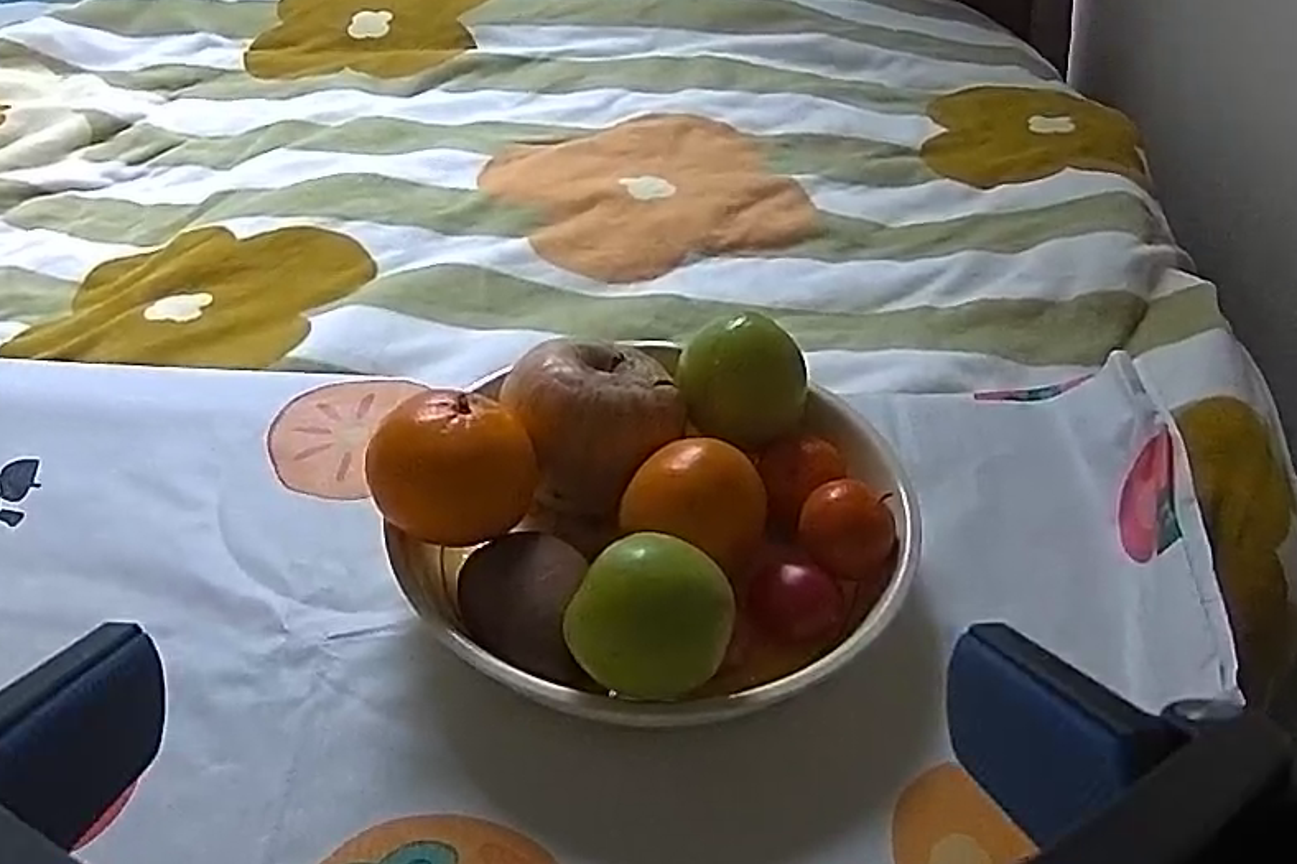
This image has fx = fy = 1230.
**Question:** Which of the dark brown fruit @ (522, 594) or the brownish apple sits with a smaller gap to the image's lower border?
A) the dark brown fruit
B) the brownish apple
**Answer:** A)

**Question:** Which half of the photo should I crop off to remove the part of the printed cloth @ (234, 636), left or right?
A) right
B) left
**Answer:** B)

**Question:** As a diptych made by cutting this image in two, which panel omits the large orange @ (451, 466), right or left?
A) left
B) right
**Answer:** B)

